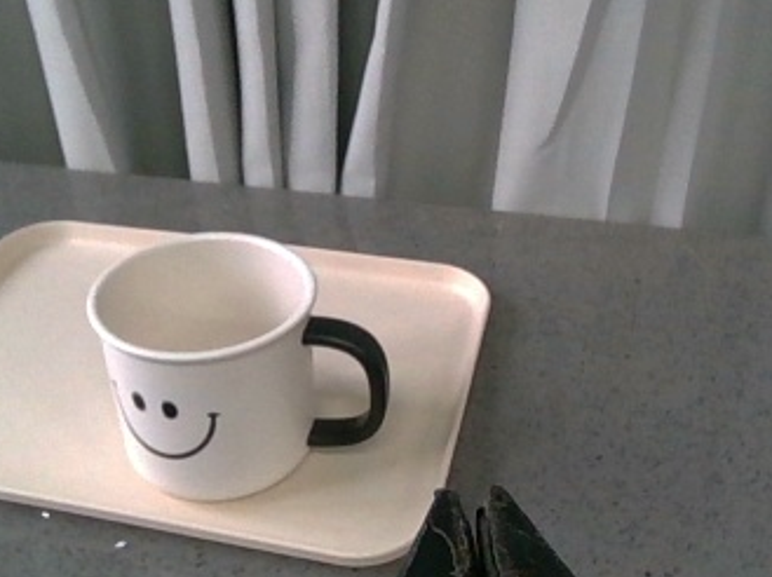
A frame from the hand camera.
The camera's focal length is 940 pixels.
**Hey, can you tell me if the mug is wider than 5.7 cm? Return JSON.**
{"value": true}

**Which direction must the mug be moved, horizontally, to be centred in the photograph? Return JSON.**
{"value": "right"}

